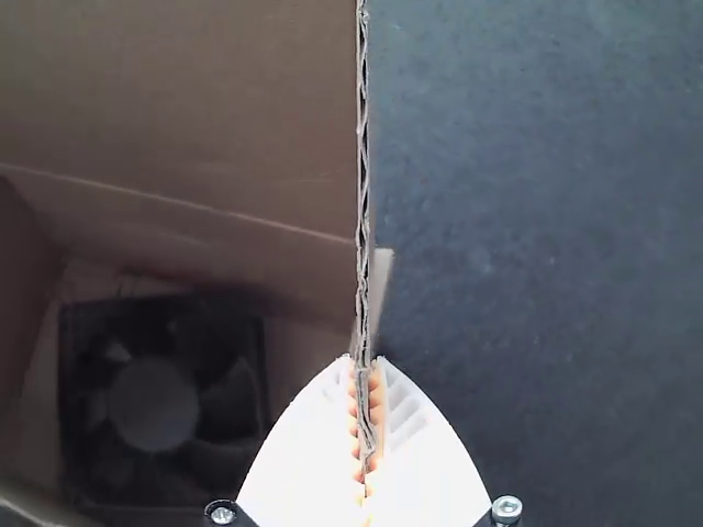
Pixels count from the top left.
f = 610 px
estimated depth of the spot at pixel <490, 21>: 39.3 cm.
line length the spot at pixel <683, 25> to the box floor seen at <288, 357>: 44.3 cm.
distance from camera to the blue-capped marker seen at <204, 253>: Blue-capped marker not visible.
